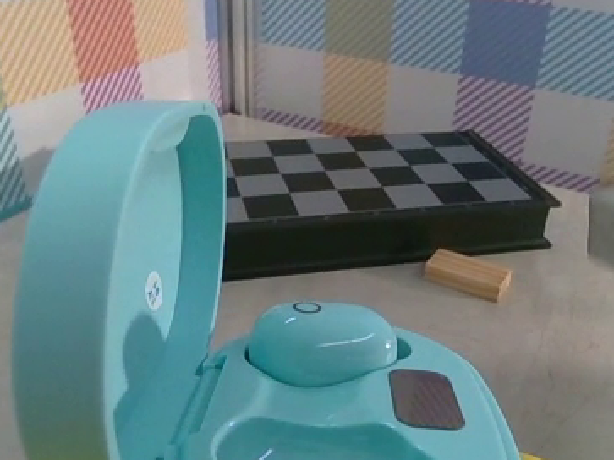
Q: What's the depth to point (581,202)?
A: Point (581,202) lies at roughly 643 mm from the camera.
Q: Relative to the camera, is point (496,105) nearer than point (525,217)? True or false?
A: False.
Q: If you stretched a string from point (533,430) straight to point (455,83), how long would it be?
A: The segment joining point (533,430) and point (455,83) has a length of 491 mm.
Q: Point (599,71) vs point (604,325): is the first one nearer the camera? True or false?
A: False.
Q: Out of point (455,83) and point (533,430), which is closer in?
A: Of point (455,83) and point (533,430), the lower depth value goes to point (533,430).
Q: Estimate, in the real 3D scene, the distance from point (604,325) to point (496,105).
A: The estimated distance from point (496,105) to point (604,325) is 362 mm.
